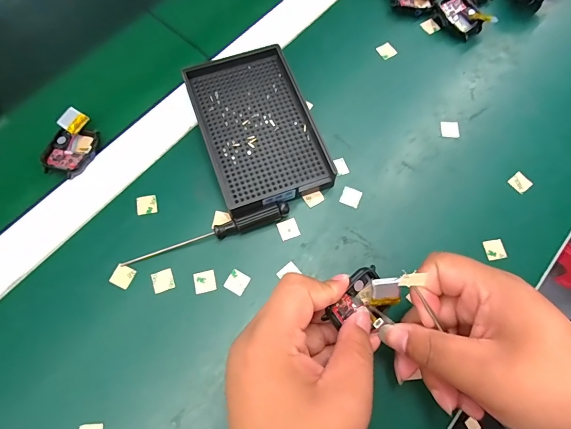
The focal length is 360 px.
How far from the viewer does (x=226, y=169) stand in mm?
287

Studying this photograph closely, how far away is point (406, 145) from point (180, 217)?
0.204 m

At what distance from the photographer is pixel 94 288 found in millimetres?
267

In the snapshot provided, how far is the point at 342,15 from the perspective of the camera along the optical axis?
362 mm

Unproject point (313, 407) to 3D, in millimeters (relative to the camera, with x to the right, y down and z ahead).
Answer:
(14, 96, 178)

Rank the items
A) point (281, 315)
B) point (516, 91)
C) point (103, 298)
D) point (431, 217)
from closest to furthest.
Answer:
1. point (281, 315)
2. point (103, 298)
3. point (431, 217)
4. point (516, 91)

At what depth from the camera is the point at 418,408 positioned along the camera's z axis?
251 millimetres

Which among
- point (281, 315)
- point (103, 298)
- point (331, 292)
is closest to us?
point (281, 315)

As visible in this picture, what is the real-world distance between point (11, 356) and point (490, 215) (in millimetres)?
377

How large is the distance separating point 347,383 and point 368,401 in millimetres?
14

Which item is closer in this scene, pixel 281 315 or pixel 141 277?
pixel 281 315

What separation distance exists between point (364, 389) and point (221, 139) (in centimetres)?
20.9

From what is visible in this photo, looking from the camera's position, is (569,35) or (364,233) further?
(569,35)

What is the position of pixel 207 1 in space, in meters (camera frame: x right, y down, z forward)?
(-0.186, -0.512, 0.859)

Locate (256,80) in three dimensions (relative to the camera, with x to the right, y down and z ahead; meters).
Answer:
(-0.025, -0.119, 0.317)

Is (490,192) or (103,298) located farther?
(490,192)

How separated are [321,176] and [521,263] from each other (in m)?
0.171

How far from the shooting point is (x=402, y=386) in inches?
10.11

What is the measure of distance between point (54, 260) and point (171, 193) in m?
0.100

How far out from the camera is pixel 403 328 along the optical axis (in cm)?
22.7

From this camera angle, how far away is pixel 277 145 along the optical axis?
0.973 feet

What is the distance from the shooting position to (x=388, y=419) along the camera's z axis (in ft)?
0.831

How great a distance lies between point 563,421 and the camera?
0.178 metres
